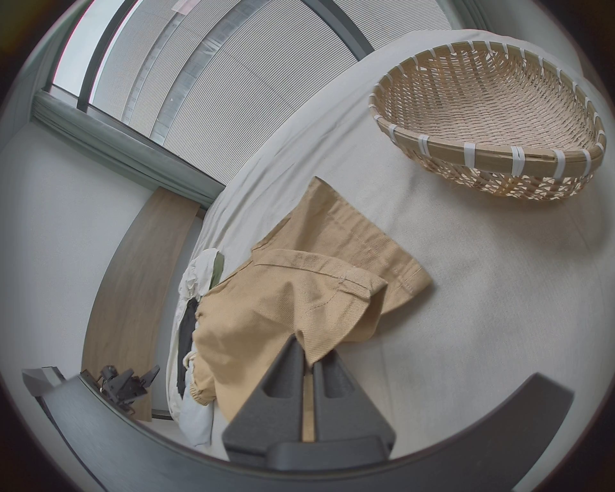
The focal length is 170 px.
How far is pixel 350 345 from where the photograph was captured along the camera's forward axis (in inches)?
5.77

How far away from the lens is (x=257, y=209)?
0.450 m

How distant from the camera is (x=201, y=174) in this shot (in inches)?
42.25

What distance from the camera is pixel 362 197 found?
0.210 m

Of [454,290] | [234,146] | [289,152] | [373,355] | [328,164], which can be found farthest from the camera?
[234,146]

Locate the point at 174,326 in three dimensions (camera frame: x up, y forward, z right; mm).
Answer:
(-420, 675, -697)

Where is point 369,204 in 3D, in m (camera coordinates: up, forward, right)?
(0.053, 0.198, 0.079)

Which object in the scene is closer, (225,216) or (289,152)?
(289,152)

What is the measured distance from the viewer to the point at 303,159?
0.379m

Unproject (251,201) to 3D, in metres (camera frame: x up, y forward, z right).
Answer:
(0.147, 0.514, -0.178)

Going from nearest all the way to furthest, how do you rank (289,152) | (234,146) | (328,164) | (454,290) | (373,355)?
1. (454,290)
2. (373,355)
3. (328,164)
4. (289,152)
5. (234,146)

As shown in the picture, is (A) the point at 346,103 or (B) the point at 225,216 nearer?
(A) the point at 346,103

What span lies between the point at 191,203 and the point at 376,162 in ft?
4.743

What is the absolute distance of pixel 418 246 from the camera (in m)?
0.138

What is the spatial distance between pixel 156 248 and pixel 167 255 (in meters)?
0.084

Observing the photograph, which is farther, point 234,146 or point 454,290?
point 234,146

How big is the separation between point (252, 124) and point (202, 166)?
0.528 m

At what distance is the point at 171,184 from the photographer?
1012mm

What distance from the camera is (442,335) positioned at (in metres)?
0.096

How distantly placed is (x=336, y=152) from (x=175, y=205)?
1.327 metres

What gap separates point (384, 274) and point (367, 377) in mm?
99

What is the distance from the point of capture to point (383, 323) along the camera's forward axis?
0.136 metres

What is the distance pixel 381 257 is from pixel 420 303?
0.059 metres
